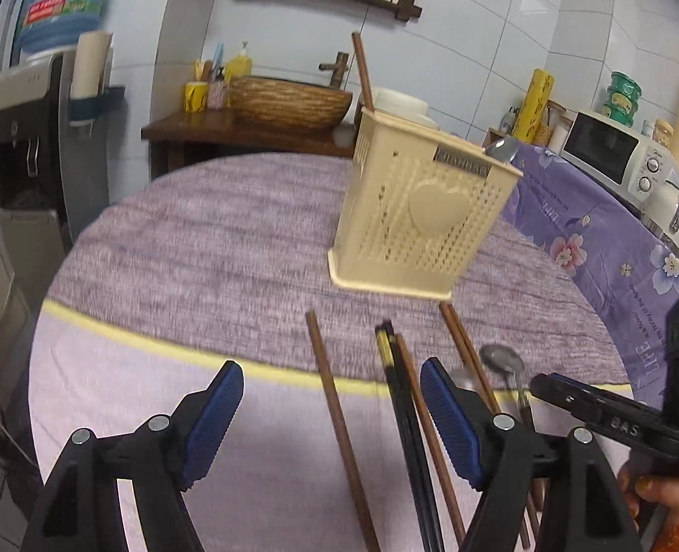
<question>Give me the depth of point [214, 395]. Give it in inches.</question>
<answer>3.3in.</answer>
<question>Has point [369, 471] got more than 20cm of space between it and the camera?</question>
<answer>No.</answer>
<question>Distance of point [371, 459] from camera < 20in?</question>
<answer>Yes.</answer>
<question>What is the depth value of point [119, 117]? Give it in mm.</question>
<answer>605mm.</answer>
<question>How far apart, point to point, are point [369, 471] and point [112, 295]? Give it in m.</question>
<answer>0.231m.</answer>
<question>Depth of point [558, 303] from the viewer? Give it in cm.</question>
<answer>36.9cm.</answer>
